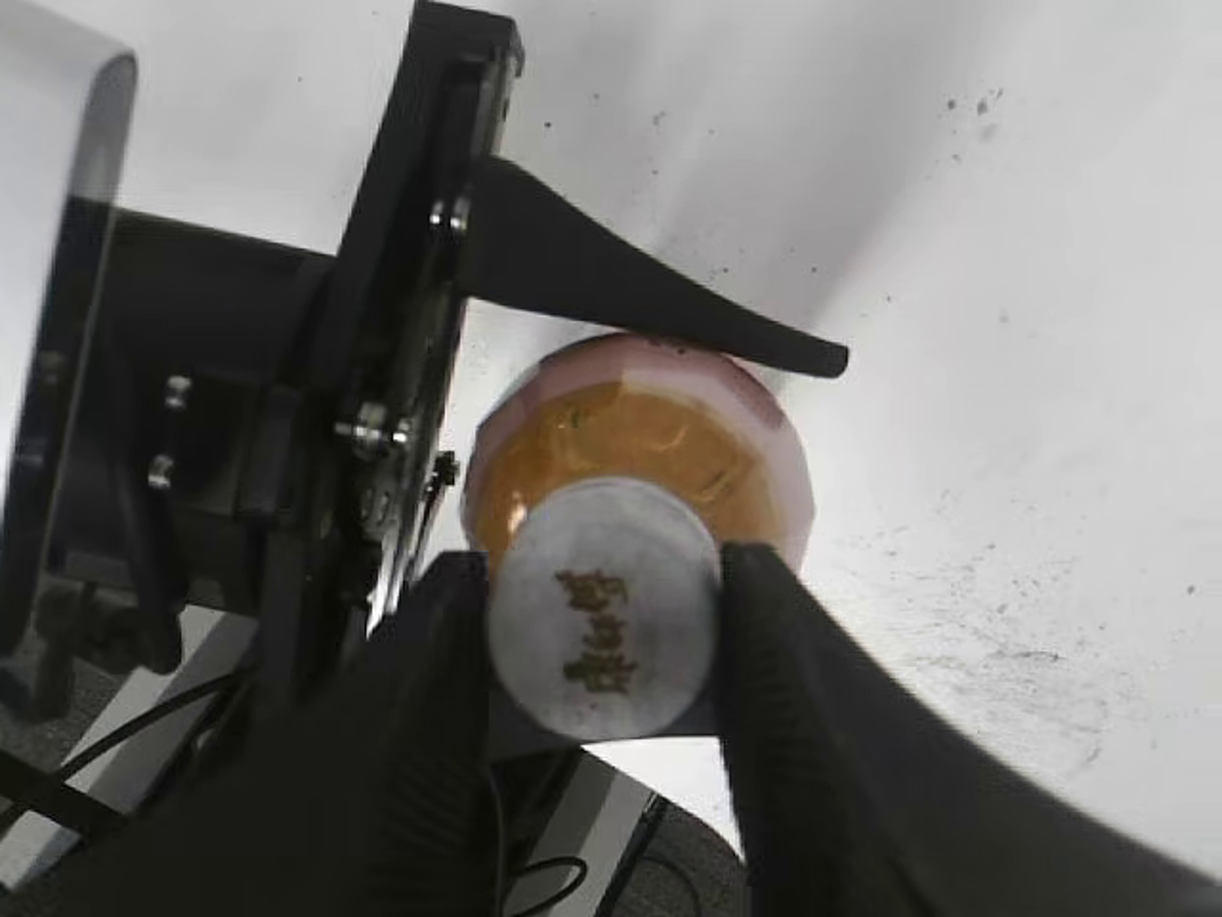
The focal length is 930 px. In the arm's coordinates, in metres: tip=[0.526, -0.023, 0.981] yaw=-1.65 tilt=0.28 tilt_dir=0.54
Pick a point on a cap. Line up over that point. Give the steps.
Cap: pixel (602, 608)
Spot straight below the gripper: (606, 619)
Gap right in the image ≈ 0.001 m
Gap up in the image ≈ 0.006 m
Image right, in the arm's axes = (cos(yaw), sin(yaw)) = (cos(-1.65), sin(-1.65)) = (-0.079, -0.997)
Image up, in the arm's axes = (-sin(yaw), cos(yaw)) = (0.997, -0.079)
Move = gap right × image right + gap up × image up = 0.001 × (-0.079, -0.997) + 0.006 × (0.997, -0.079) = (0.006, -0.001) m
Target = tip + move = (0.526, -0.023) + (0.006, -0.001) = (0.532, -0.024) m
Distance to move = √(0.006² + (-0.001)²) = 0.006 m
Lined up before moving (within 0.02 m)? 0.006 < 0.02, so yes
